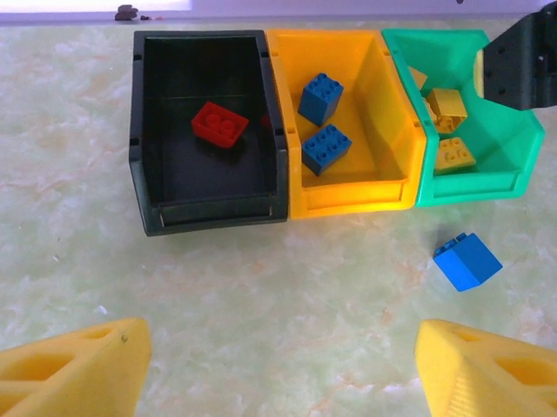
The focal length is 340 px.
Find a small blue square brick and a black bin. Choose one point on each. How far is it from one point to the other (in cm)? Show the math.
Small blue square brick: pixel (327, 145), depth ~ 34.7 cm
Black bin: pixel (194, 184), depth ~ 33.2 cm
Gap in the image plane ~ 13.7 cm
Depth gap = 34.7 - 33.2 = 1.5 cm
Distance = sqrt(gap in the image plane**2 + depth gap**2) = sqrt(13.7**2 + 1.5**2) = 13.8 cm
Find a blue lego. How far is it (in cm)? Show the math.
Pixel: (465, 260)
Edge pixels: (450, 240), (482, 281)
Size in pixels = sqrt((482 - 450)**2 + (281 - 240)**2) = 52 px
Actual size ~ 4.3 cm
Depth = focal length * actual size / size in pixels = 340 * 4.3 / 52 = 28.1 cm
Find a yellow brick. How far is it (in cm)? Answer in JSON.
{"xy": [453, 154], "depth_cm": 36.2}
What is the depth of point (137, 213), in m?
0.32
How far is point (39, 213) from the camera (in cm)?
30.5
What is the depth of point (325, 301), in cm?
30.1
